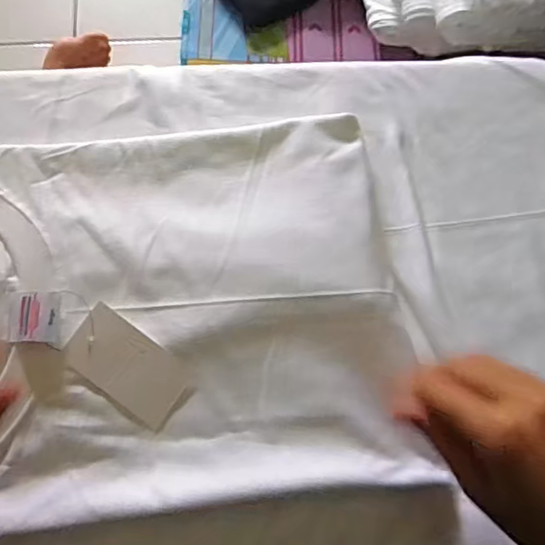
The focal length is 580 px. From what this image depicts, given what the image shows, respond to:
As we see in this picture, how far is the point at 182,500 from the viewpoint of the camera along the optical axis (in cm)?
36.2

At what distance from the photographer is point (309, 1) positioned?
32.67 inches

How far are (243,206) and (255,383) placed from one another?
0.12 meters

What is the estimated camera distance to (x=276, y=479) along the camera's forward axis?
1.246ft

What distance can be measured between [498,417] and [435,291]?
0.502 feet

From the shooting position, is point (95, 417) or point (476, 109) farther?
point (476, 109)

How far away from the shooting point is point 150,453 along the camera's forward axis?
36.9 centimetres

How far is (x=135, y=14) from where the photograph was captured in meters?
0.80

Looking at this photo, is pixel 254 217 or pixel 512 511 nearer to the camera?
pixel 512 511

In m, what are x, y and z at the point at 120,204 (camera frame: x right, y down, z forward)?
(-0.111, -0.050, 0.408)

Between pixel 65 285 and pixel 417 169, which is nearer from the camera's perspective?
pixel 65 285

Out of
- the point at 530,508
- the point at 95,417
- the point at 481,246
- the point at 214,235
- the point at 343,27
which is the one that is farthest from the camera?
the point at 343,27

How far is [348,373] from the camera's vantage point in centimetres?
39.7

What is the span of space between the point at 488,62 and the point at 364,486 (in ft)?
1.20

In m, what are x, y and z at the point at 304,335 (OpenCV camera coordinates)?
(0.019, 0.040, 0.395)

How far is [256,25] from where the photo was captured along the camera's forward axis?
0.82 metres

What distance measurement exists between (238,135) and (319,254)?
112 millimetres

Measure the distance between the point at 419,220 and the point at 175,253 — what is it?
7.51 inches

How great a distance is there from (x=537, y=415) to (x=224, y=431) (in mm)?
178

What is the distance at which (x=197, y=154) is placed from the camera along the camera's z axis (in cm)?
42.9

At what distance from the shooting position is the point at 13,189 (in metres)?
0.39

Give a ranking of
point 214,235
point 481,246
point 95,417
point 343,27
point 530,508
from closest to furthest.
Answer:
1. point 530,508
2. point 95,417
3. point 214,235
4. point 481,246
5. point 343,27

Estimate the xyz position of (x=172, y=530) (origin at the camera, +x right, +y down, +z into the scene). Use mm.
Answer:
(-63, 158, 363)
